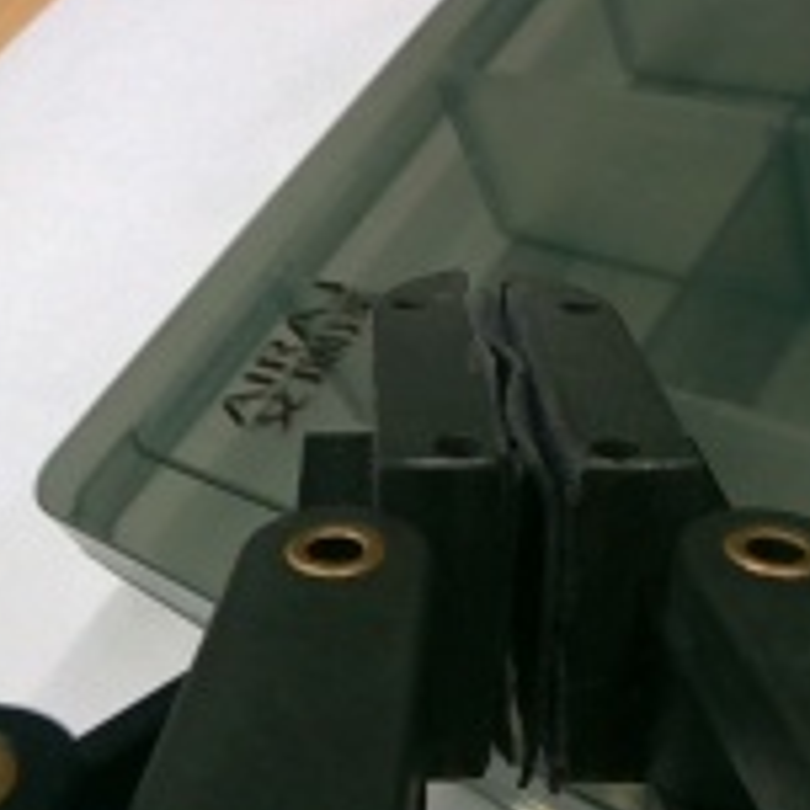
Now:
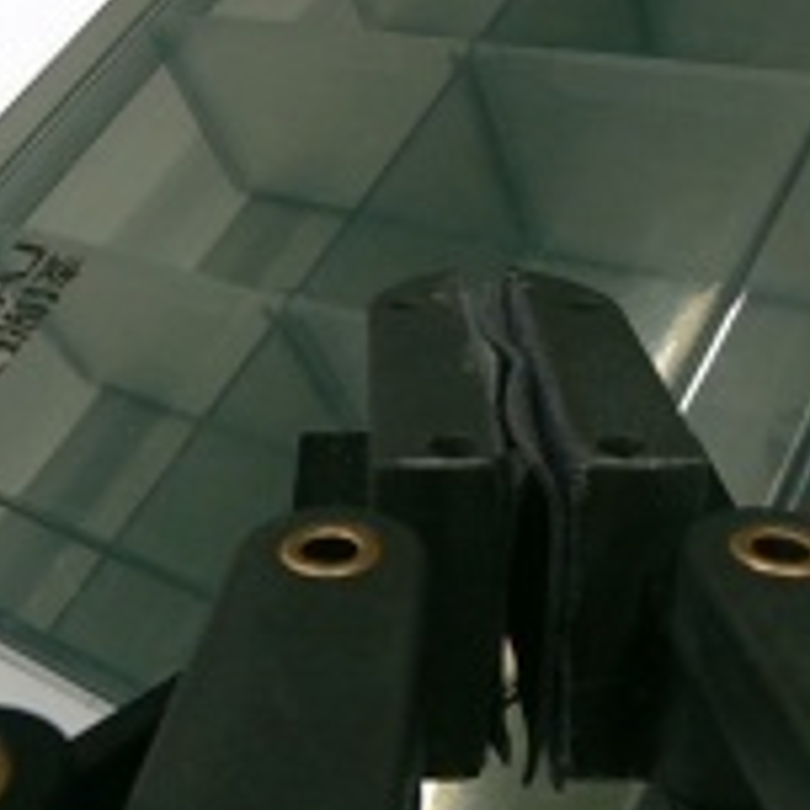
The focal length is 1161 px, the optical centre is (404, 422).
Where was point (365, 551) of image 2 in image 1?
on the gripper
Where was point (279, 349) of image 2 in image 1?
hidden
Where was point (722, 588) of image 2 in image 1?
on the gripper
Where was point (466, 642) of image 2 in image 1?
on the gripper
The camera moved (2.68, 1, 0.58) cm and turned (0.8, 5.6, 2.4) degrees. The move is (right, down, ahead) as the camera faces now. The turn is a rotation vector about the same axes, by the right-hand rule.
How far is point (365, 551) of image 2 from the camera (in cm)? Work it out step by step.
Same point in image 1: it moves with the camera, so can't triangulate
Depth ≈ 7.7 cm
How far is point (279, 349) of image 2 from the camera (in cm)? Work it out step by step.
Same point in image 1: hidden, so can't triangulate
Depth ≈ 14.1 cm
